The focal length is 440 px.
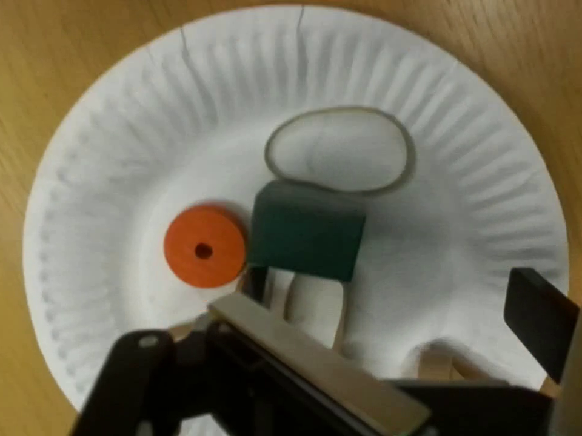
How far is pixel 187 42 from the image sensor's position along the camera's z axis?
17.7cm

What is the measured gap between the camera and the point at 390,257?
0.194 m

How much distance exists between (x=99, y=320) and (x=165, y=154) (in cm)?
8.5

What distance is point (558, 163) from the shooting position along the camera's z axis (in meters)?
0.181

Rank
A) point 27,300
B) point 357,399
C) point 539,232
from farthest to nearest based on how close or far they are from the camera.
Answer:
point 27,300
point 539,232
point 357,399

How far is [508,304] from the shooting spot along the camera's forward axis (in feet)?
0.519

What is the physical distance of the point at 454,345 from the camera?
7.81 inches

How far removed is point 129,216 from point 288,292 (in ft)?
0.259

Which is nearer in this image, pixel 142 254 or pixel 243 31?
pixel 243 31

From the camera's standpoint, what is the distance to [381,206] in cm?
19.0

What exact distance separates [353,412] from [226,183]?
0.134 metres

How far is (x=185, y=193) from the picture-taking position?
0.198m

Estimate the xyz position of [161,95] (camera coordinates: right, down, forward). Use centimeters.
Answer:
(-5.3, -5.0, 18.5)

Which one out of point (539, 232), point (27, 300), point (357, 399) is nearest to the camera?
point (357, 399)

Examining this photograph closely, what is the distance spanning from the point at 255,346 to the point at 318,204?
0.069 m

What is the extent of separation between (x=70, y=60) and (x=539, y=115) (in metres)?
0.197

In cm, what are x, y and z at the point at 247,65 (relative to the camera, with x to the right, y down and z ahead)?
(-1.7, -6.2, 18.0)

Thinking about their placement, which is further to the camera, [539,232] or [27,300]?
[27,300]

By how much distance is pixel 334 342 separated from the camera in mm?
201

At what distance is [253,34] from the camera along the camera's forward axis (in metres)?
0.176

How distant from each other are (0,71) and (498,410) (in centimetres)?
22.5

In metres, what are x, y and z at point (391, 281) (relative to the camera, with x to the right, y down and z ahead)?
(0.045, 0.029, 0.197)
